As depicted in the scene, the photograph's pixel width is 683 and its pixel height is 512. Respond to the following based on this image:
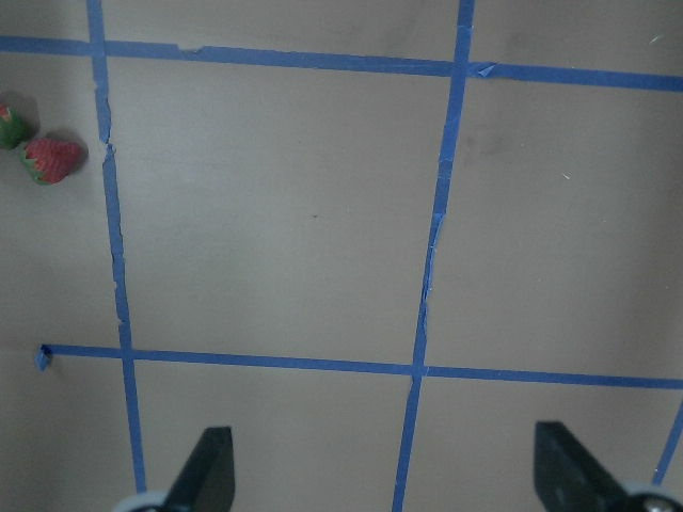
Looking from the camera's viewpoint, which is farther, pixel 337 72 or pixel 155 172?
pixel 155 172

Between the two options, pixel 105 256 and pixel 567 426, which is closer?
pixel 105 256

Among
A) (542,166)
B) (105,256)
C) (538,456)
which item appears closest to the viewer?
(538,456)

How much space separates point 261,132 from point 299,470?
30.5 centimetres

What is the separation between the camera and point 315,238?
378mm

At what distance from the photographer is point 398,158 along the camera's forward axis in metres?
0.356

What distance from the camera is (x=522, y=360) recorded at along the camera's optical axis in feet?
1.358

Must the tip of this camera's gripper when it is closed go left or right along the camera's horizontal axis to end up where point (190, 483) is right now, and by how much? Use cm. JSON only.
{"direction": "left", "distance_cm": 4.7}

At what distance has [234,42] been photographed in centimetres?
33.0

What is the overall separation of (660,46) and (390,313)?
0.867 ft

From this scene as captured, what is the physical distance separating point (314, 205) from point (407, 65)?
0.117 metres

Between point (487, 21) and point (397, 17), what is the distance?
5.9cm

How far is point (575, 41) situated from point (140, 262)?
351mm

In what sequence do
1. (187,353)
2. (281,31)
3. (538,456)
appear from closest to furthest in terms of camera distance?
(538,456) → (281,31) → (187,353)

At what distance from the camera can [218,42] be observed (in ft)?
1.083

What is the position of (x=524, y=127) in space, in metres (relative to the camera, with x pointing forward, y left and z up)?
(0.348, -0.127, 0.092)

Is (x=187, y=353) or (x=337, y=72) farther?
(x=187, y=353)

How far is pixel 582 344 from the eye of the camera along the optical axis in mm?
408

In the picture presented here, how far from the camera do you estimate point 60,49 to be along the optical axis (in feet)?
1.091

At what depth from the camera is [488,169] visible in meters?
0.358

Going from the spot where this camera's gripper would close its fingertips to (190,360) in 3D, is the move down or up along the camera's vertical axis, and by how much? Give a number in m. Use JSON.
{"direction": "down", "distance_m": 0.028}

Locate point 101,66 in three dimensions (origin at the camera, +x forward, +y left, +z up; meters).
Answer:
(0.336, 0.164, 0.130)

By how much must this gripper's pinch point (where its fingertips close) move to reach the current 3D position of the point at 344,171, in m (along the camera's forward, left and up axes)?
(0.199, 0.011, 0.121)

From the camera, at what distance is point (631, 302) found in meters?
0.395

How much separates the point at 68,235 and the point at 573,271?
0.391 m

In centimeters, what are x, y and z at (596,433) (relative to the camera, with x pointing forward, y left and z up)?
(43.9, -22.5, -15.7)

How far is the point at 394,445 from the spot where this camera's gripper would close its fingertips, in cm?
30.8
